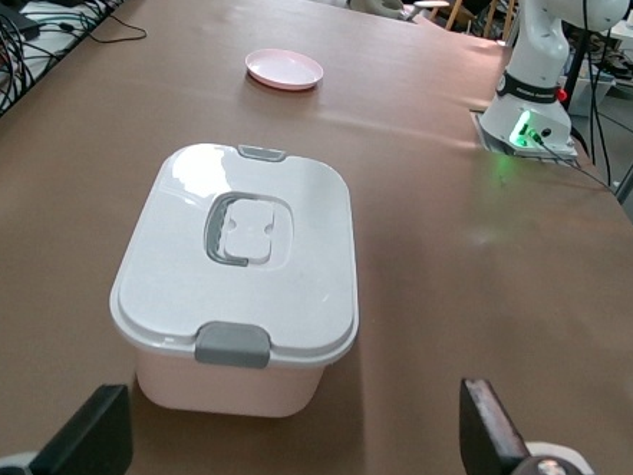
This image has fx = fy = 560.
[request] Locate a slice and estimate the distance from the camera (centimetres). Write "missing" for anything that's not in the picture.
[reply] missing
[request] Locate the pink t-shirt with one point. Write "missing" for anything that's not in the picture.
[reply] missing
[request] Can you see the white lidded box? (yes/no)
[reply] yes
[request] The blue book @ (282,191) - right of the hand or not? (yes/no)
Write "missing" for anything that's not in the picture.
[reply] missing
